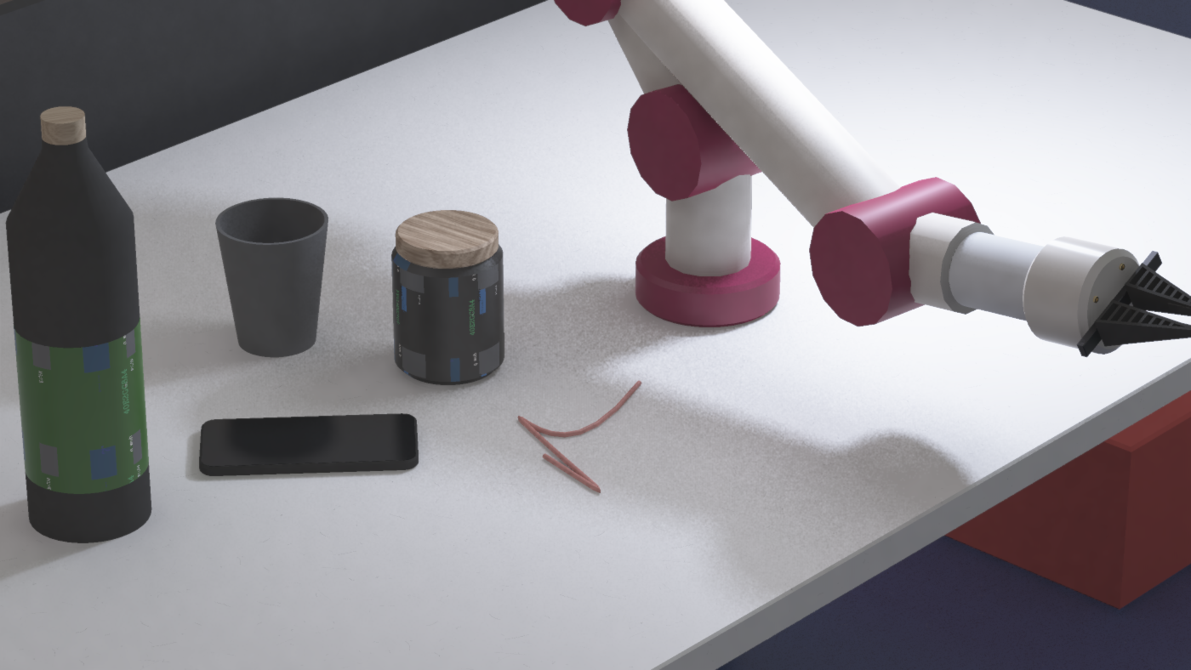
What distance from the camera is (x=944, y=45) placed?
11.392 feet

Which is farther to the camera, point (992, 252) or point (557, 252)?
point (557, 252)

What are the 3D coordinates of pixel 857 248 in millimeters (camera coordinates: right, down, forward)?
(191, -63, 2705)

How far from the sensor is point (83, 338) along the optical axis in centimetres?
255.8

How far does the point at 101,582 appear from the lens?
257.9cm

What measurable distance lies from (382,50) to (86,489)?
0.972m

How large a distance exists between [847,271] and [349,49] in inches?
34.41

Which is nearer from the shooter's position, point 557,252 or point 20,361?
point 20,361

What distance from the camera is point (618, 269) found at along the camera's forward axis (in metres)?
3.035

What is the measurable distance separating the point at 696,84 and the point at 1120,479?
151.1cm

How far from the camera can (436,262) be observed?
2800 millimetres

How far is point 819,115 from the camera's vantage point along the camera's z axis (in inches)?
109.89

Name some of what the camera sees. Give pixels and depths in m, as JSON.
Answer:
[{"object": "bottle", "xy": [78, 343], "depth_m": 2.559}]

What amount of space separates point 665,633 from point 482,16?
46.89 inches

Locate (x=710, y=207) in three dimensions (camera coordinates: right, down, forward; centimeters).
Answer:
(9.1, -10.1, 291.4)

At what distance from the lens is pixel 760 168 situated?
9.246 ft

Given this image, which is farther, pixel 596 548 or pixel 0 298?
pixel 0 298

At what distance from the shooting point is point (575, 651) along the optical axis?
2.496 m
